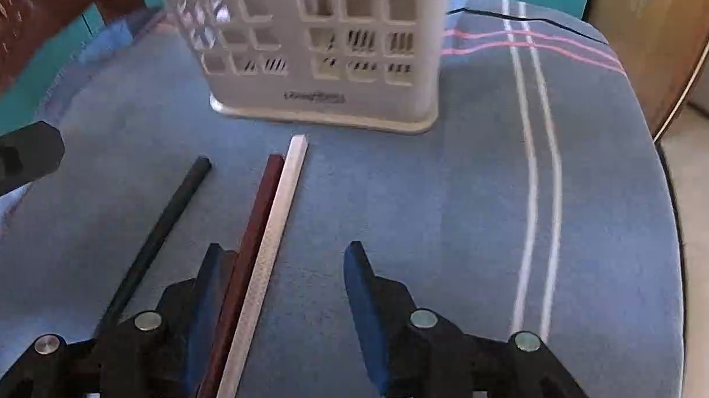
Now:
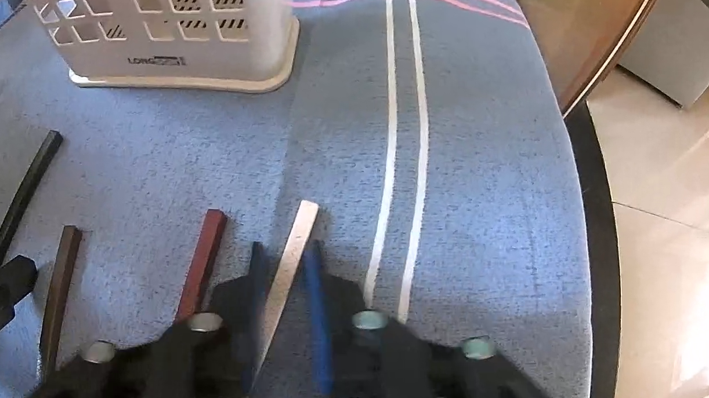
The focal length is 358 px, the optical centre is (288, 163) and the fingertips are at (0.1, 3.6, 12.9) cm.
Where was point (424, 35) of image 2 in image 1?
[548, 84]
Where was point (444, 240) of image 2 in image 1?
[576, 267]
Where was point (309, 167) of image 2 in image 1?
[464, 202]
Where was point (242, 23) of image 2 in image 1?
[409, 68]
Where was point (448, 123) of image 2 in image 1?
[574, 163]
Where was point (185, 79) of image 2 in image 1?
[340, 116]
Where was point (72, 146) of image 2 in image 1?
[221, 173]
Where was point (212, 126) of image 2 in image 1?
[371, 162]
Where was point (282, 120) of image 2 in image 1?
[434, 159]
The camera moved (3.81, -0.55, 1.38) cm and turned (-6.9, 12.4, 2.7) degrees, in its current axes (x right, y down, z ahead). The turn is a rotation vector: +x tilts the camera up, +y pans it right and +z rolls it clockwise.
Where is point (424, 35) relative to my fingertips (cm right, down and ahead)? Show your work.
Match in image 1: (548, 84)
Lens distortion: too large to triangulate
Depth: about 17.1 cm
Right of the camera: about 7.2 cm
Down from the camera: about -6.8 cm
Offset = (right, down, depth) - fingertips = (7.2, -6.8, 17.1) - (0.1, 3.6, 12.9) = (7.1, -10.4, 4.2) cm
Between the fingers? no
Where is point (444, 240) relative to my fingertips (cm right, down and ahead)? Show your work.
Match in image 1: (576, 267)
Lens distortion: too large to triangulate
Depth: about 12.5 cm
Right of the camera: about 6.0 cm
Down from the camera: about 2.9 cm
Offset = (right, down, depth) - fingertips = (6.0, 2.9, 12.5) - (0.1, 3.6, 12.9) = (5.9, -0.7, -0.4) cm
Between the fingers? no
